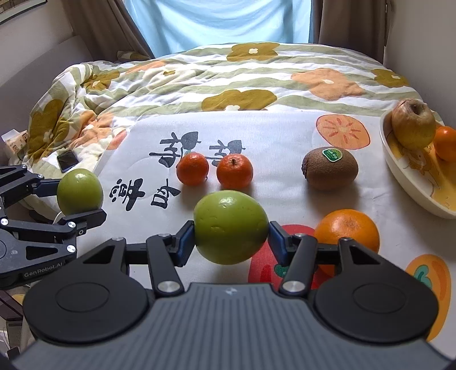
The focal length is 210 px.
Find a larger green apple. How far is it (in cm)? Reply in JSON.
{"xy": [231, 226], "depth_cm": 11.8}
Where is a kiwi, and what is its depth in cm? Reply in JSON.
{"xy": [330, 168], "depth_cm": 19.0}
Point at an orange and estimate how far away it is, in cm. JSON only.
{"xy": [347, 230], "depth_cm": 13.7}
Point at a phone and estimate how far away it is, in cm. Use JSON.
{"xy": [67, 161], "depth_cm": 62.4}
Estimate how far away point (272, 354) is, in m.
0.033
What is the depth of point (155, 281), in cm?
6.0
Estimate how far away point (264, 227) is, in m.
0.126
